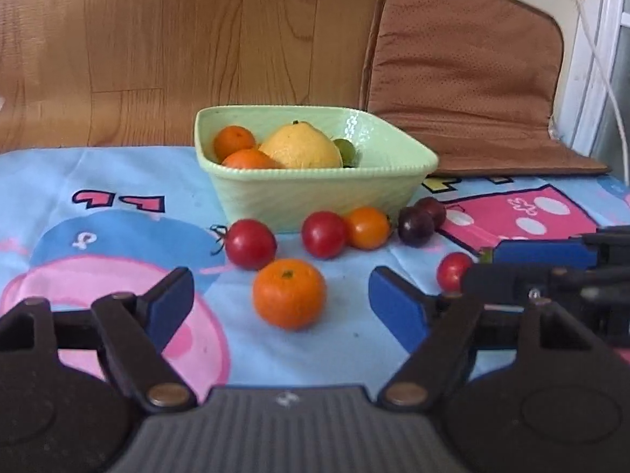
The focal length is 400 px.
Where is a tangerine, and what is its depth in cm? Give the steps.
Pixel: (289, 293)
Edges: (252, 292), (326, 297)
Size in pixels = sqrt((326 - 252)^2 + (297 - 292)^2) = 74 px
True size ≈ 3.6 cm
Depth = focal length * true size / size in pixels = 400 * 3.6 / 74 = 19.5 cm
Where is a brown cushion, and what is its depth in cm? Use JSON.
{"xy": [466, 80], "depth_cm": 50.8}
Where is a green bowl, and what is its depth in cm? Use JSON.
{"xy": [320, 188], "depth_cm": 24.6}
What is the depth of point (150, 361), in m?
0.067
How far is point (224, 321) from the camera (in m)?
0.193
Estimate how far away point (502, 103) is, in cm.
53.8
